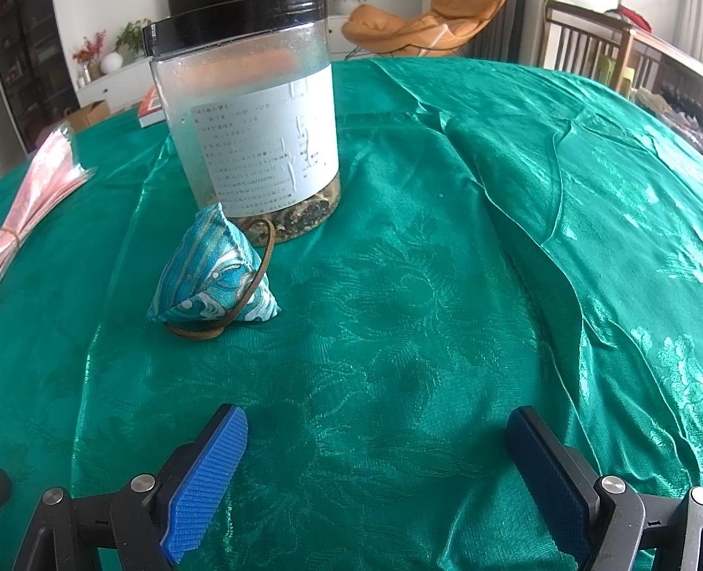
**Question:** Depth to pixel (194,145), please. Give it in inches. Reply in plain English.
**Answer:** Seen from the camera, pixel (194,145) lies at a depth of 5.2 inches.

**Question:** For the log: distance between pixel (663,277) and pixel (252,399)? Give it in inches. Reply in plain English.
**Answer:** In the real scene, pixel (663,277) and pixel (252,399) are separated by 8.6 inches, point to point.

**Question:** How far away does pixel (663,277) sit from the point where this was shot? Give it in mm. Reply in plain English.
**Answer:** In this image, the depth of pixel (663,277) is roughly 144 millimetres.

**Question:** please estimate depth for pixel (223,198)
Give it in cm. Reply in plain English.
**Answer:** Seen from the camera, pixel (223,198) lies at a depth of 14.9 centimetres.

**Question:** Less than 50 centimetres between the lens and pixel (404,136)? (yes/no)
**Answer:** yes

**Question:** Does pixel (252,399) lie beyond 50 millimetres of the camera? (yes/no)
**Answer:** yes

